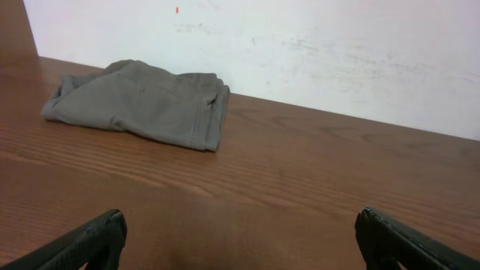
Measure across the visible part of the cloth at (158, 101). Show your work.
True span ≈ 28.6 cm
Opposite edges: (62, 83), (224, 115)
Span in pixels = √((224 - 62)² + (115 - 83)²) = 165 px
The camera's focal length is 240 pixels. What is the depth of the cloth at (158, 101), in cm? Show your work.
Depth = focal length · true span / span in pixels = 240 · 28.6 / 165 = 41.6 cm
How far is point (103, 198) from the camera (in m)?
0.28
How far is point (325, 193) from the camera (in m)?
0.35
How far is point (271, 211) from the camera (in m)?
0.31
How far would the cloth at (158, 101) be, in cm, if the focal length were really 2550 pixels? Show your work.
Depth = focal length · true span / span in pixels = 2550 · 28.6 / 165 = 442.0 cm
